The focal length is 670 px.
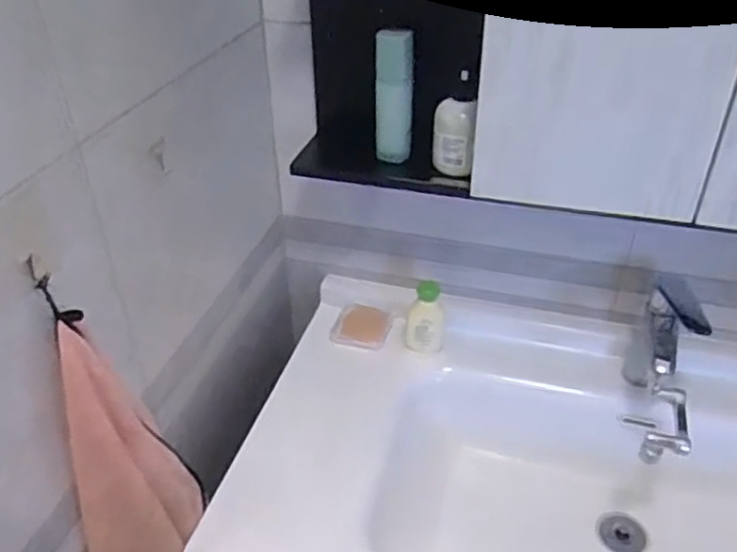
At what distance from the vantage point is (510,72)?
2.341ft

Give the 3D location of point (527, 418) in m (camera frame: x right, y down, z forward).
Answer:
(0.240, 0.216, 1.018)

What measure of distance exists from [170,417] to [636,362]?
2.150 feet

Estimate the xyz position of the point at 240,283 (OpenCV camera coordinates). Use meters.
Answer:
(-0.187, 0.010, 0.988)

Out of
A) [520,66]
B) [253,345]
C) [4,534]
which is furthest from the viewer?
[253,345]

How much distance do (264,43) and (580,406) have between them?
2.283ft

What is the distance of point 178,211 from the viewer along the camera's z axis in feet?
2.60

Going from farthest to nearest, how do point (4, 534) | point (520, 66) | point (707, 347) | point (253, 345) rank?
point (253, 345) > point (707, 347) > point (520, 66) > point (4, 534)

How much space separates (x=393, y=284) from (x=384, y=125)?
0.972 ft

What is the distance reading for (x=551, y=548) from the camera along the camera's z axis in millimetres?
963

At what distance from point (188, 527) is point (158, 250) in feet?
1.06

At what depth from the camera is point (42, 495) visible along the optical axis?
24.51 inches

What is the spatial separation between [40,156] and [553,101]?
505mm

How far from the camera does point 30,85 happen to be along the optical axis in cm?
54.4

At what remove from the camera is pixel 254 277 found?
1028 mm

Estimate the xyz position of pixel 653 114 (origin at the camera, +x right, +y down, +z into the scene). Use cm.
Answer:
(29.4, -16.7, 69.6)

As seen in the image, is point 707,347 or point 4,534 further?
point 707,347

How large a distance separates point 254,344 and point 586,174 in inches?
22.61

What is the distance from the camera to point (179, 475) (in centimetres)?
74.6

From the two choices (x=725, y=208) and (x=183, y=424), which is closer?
(x=725, y=208)

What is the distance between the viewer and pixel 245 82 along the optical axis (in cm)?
91.0

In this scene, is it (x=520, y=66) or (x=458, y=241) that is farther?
(x=458, y=241)

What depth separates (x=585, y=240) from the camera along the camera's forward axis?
954 millimetres
